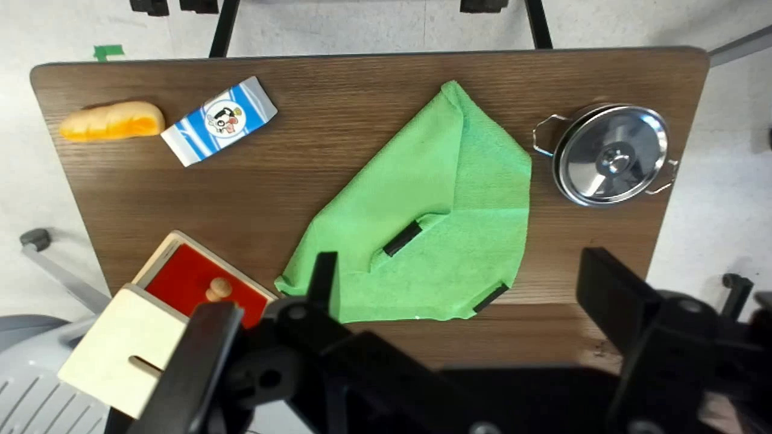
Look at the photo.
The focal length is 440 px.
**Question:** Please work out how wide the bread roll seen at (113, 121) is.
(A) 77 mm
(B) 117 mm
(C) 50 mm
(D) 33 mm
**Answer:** D

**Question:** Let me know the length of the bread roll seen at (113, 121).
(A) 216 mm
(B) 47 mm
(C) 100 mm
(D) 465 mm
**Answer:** C

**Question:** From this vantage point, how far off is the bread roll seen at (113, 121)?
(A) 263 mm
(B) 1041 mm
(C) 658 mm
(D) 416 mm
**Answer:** D

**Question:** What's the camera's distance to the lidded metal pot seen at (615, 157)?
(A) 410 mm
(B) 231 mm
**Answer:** A

